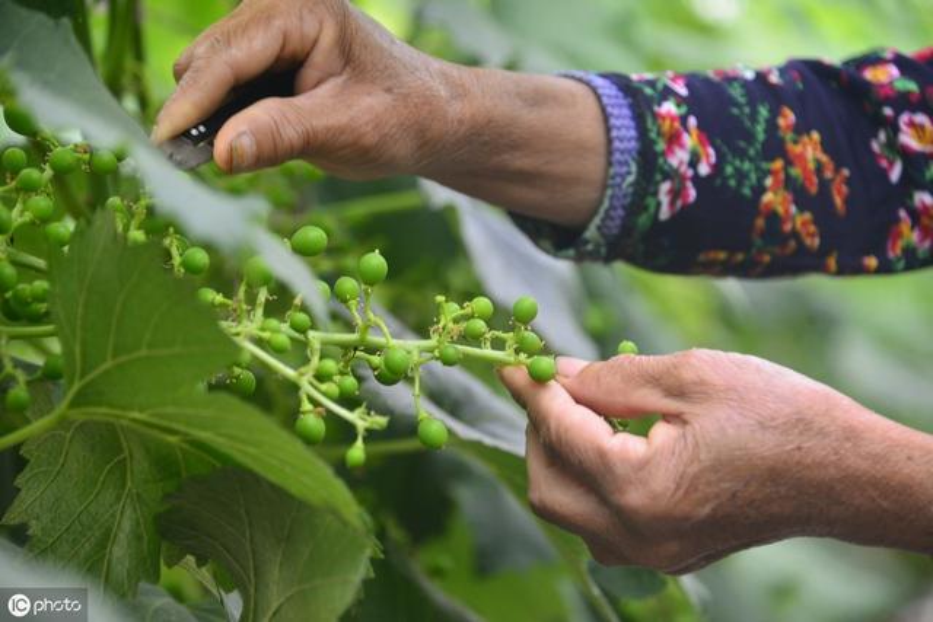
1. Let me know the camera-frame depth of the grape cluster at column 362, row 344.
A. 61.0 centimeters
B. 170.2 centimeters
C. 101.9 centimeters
C.
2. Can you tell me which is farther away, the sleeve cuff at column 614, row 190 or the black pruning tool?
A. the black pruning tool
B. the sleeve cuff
B.
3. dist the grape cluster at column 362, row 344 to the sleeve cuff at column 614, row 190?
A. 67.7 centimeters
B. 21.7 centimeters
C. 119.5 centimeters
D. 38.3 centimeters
D.
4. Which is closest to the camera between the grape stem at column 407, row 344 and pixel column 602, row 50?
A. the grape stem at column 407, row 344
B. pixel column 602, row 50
A.
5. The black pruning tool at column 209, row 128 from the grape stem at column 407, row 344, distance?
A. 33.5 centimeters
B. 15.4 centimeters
B.
